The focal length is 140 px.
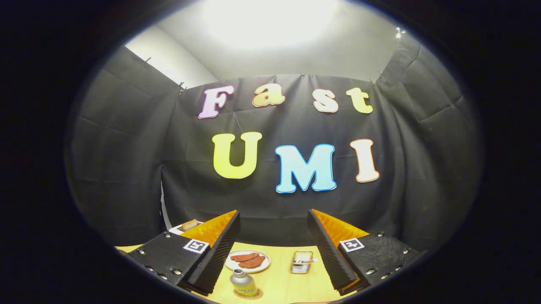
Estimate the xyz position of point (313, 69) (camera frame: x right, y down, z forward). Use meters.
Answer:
(0.564, -1.430, 1.522)

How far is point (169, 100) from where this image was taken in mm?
862

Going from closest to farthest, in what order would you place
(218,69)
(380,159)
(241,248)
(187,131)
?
1. (241,248)
2. (380,159)
3. (187,131)
4. (218,69)

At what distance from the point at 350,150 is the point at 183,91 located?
149.0cm

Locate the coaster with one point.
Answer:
[248,294]

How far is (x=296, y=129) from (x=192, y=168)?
0.697m

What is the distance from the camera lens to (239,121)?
81.1cm

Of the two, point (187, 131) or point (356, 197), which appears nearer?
point (356, 197)

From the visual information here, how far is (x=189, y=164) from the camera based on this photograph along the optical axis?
0.789 meters

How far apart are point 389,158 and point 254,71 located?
2.131 m

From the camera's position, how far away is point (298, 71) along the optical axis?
1.626 meters

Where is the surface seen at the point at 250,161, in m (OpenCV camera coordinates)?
(-0.123, 0.023, 0.743)

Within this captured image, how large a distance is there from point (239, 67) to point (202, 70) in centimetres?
60.5

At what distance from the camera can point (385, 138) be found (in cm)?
67.2

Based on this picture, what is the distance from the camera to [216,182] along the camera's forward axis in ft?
2.433

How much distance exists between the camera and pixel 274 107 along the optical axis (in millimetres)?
805

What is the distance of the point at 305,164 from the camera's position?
0.706 m

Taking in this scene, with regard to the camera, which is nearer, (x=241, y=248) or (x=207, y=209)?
(x=241, y=248)
